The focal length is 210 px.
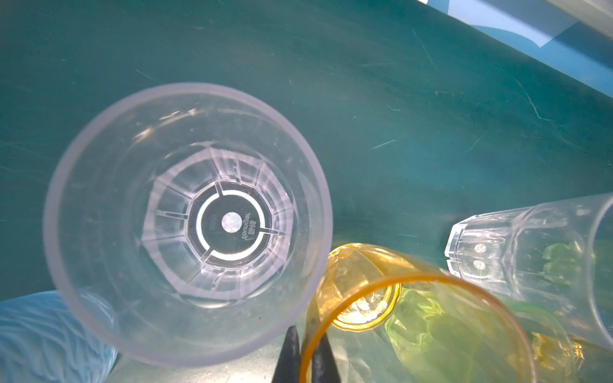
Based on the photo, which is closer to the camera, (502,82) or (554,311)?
(554,311)

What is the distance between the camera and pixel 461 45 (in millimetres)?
208

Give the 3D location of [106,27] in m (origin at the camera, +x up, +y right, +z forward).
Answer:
(0.113, -0.128, 0.141)

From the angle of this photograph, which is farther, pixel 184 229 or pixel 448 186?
pixel 448 186

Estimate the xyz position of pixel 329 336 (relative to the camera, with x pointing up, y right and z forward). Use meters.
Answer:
(-0.081, 0.019, 0.149)

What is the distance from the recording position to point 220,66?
15.6 centimetres

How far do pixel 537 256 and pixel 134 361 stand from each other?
0.251 meters

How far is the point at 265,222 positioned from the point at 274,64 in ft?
0.375

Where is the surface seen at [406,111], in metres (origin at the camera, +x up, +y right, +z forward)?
(0.083, 0.093, 0.190)

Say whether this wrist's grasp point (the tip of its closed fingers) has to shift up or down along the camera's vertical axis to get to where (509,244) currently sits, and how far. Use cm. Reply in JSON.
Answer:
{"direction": "up", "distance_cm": 3.1}

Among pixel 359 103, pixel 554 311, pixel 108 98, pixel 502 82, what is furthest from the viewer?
pixel 502 82

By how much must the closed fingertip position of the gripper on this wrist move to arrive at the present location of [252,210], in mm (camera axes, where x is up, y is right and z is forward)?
(51, -35, 60)

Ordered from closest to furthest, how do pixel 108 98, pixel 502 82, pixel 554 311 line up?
pixel 554 311, pixel 108 98, pixel 502 82

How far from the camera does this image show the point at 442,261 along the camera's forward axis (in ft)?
0.622

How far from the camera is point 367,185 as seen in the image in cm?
17.7

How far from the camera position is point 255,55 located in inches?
6.40

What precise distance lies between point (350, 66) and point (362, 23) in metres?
0.040

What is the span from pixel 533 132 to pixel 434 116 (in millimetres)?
123

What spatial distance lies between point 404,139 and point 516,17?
0.152 meters

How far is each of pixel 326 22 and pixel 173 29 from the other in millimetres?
117

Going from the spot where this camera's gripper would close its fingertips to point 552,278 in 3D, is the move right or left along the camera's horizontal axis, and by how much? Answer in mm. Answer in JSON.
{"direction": "right", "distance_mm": 139}

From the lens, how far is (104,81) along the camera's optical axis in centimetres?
13.9

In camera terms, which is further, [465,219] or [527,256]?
[465,219]

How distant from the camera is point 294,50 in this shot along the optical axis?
170 millimetres

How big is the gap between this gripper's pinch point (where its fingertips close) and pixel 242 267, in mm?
70

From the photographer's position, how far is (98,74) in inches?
5.47

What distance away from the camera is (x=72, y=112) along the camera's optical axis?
0.441ft
